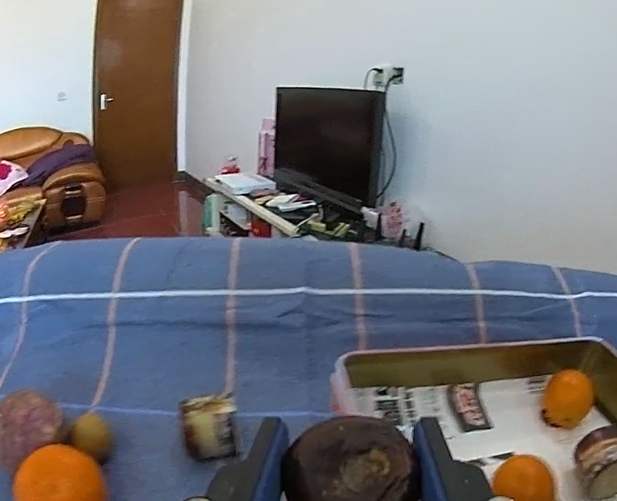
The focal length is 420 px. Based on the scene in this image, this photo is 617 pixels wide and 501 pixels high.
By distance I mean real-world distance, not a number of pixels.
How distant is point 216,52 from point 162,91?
1037 mm

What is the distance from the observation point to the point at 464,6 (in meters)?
1.207

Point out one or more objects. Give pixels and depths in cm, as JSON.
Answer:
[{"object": "purplish round fruit", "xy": [25, 421], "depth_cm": 16.4}, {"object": "cut chunk", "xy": [208, 428], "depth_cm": 19.2}, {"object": "small green-brown fruit", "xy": [92, 436], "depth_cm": 18.7}, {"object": "dark brown round fruit", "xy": [350, 493], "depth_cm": 8.8}, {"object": "blue checked cloth", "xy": [223, 321], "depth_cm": 28.0}]

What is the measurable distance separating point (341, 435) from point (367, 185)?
1506 mm

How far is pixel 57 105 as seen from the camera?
3.347 meters

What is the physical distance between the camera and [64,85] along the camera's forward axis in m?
3.333

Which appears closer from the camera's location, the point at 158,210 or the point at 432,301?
the point at 432,301

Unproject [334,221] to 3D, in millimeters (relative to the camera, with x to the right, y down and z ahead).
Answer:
(95, -111, 1576)

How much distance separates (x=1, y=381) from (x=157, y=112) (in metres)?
4.239

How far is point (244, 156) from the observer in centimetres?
284.3

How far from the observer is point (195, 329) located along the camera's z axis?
0.914ft

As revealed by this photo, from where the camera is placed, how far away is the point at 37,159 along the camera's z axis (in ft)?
9.696

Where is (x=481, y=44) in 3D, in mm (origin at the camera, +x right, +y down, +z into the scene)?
(537, -701, 1181)

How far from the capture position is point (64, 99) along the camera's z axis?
3.374 metres

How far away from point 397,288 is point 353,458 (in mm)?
209

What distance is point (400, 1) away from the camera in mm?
1454

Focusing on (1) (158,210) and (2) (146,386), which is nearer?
(2) (146,386)

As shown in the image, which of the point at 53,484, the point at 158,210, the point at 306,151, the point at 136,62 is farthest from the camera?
the point at 136,62
